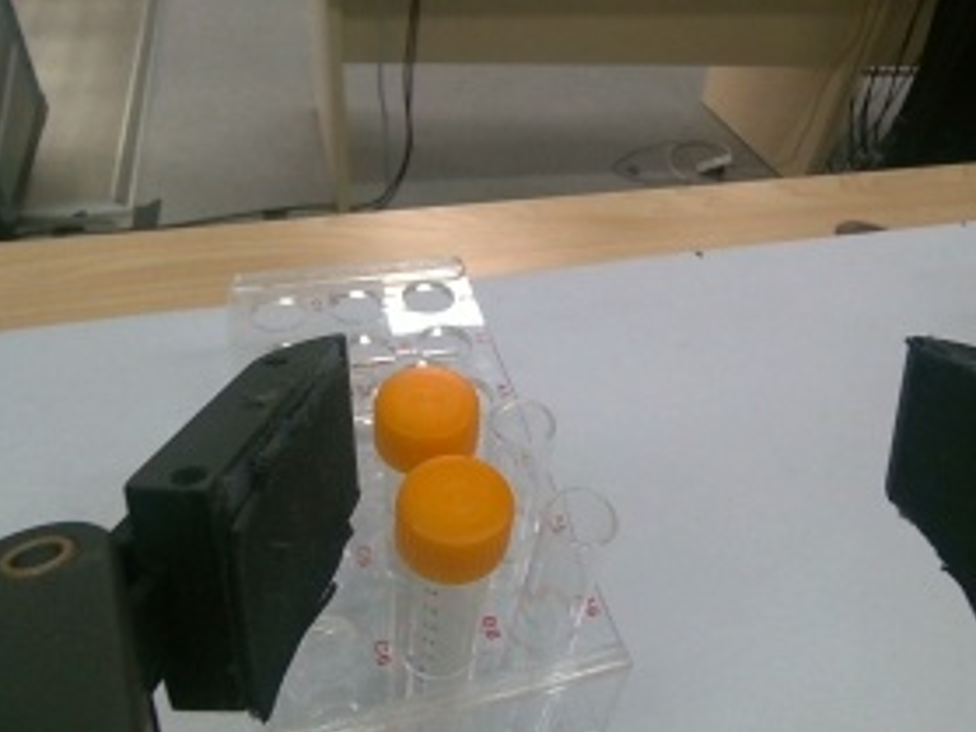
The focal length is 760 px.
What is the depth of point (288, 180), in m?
1.718
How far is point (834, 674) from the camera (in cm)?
24.7
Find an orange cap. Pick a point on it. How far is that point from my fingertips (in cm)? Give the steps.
Where the fingertips would meet: at (612, 384), depth ≈ 11.2 cm
Orange cap: at (456, 499), depth ≈ 13.2 cm
Ahead = object depth - fingertip depth = 13.2 - 11.2 = 2.0 cm
Right of the fingertips ≈ -2.5 cm
Down from the fingertips ≈ 2.0 cm
Total distance = √(ahead² + right² + down²) = √(2.0² + (-2.5)² + 2.0²) = 3.8 cm
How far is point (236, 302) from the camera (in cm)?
24.0
